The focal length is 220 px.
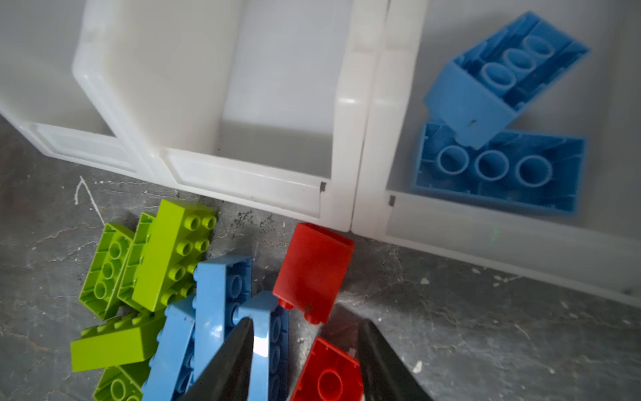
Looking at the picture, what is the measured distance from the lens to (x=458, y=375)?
0.12 metres

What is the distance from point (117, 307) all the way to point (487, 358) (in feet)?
0.83

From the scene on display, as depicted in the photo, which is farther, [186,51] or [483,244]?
[186,51]

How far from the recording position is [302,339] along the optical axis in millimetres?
145

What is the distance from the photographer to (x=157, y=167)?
0.13 m

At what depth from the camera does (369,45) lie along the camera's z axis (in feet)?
0.21

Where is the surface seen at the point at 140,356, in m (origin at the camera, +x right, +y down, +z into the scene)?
(-0.104, 0.091, 0.139)

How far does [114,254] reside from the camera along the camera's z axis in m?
0.18

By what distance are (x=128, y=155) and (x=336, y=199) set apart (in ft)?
0.40

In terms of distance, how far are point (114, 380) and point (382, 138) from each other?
0.23 metres

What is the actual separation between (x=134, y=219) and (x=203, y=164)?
0.391ft

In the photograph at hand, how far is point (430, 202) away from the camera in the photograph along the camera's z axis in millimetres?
88

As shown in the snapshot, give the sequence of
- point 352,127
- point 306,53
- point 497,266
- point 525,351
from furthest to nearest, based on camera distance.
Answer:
point 306,53 > point 525,351 > point 497,266 > point 352,127

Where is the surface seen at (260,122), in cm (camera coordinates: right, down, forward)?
(-3.4, -5.2, 15.8)

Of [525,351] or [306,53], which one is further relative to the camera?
[306,53]

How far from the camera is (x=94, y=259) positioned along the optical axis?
178 mm

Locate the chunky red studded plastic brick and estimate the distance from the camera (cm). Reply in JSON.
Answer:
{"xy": [314, 277], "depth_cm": 11.4}

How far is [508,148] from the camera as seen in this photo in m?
0.10
